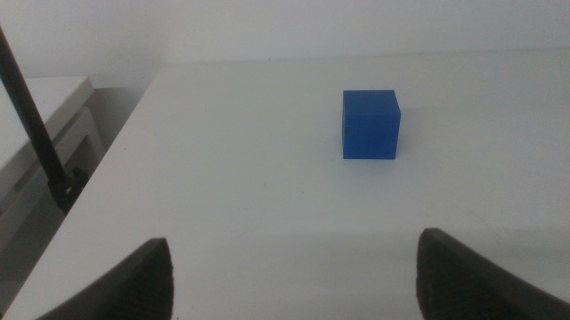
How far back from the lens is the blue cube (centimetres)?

Approx. 35.5 cm.

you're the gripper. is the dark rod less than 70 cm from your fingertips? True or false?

True.

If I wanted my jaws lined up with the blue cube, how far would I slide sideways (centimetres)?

Right 7.2 cm.

